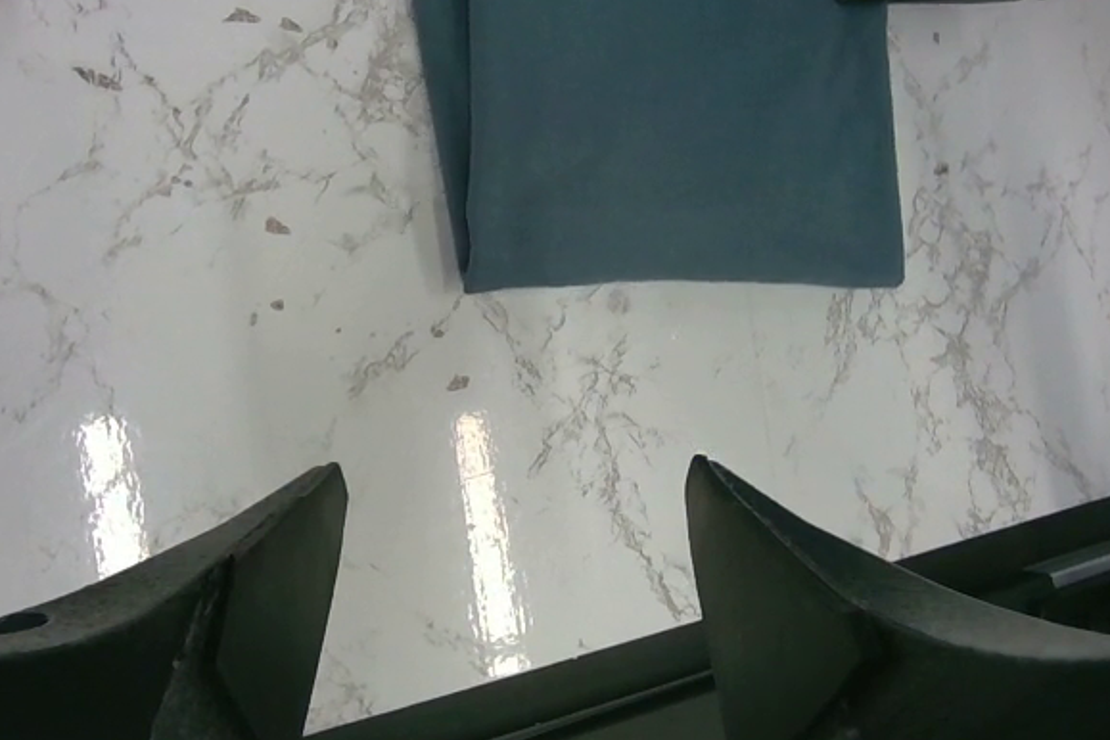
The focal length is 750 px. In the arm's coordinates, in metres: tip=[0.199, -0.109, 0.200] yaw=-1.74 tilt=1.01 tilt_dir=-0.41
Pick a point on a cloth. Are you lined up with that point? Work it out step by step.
Cloth: pixel (660, 106)
Going straight down, the gripper lands at: (366, 466)
Error right in the image: about 0.142 m
Error up in the image: about 0.179 m
Image right, in the arm's axes = (cos(yaw), sin(yaw)) = (cos(-1.74), sin(-1.74)) = (-0.168, -0.986)
Image up, in the arm's axes = (-sin(yaw), cos(yaw)) = (0.986, -0.168)
Move = error right * image right + error up * image up = 0.142 * (-0.168, -0.986) + 0.179 * (0.986, -0.168) = (0.153, -0.170) m
New position = tip + move = (0.199, -0.109) + (0.153, -0.170) = (0.352, -0.279) m
Length of the move = sqrt(0.153^2 + (-0.170)^2) = 0.229 m
Lined up (within 0.02 m)? 0.229 >= 0.02, so no
